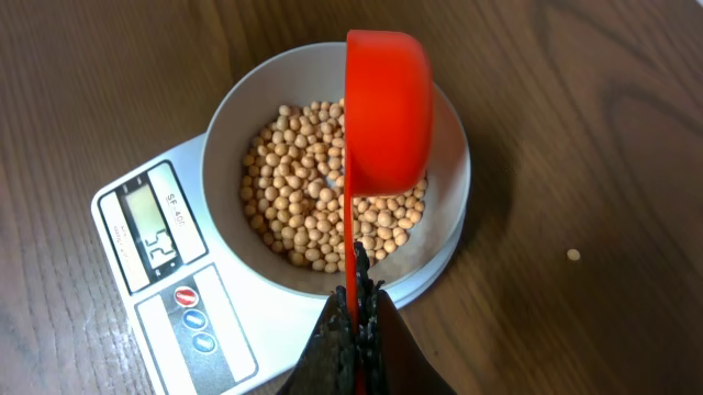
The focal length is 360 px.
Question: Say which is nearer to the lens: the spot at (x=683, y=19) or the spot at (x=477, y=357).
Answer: the spot at (x=477, y=357)

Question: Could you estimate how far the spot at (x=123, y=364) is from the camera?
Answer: approximately 21.6 cm

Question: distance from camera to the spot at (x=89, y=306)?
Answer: approximately 22.4 cm

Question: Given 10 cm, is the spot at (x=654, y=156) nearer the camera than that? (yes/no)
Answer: no

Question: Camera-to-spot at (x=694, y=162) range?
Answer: approximately 24.1 cm

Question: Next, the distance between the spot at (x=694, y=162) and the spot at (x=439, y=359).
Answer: approximately 22.0 cm

